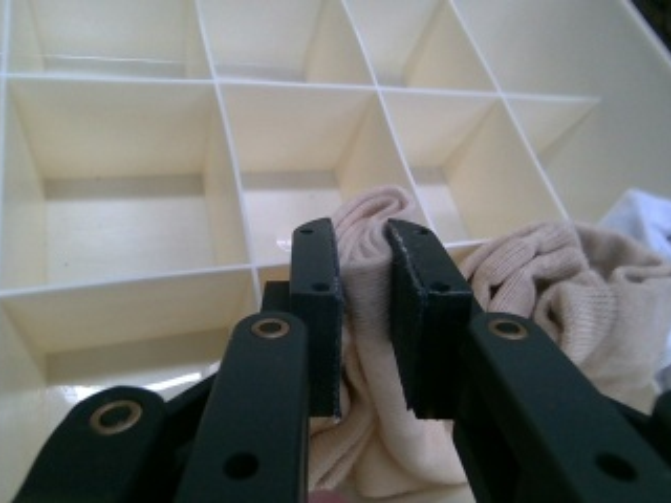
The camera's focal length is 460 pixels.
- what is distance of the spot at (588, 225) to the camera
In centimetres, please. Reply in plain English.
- From where the picture was taken, the spot at (588, 225) is about 14.1 centimetres away.
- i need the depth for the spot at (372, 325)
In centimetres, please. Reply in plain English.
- The distance between the lens and the spot at (372, 325) is 9.6 centimetres.
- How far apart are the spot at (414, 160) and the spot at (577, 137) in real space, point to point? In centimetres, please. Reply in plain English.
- The segment joining the spot at (414, 160) and the spot at (577, 137) has a length of 7.9 centimetres.
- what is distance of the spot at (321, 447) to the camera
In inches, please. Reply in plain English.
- Measured from the camera, the spot at (321, 447) is 4.0 inches away.
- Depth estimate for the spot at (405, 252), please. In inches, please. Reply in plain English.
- Measured from the camera, the spot at (405, 252) is 3.5 inches away.
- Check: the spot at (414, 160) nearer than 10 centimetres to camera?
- No.
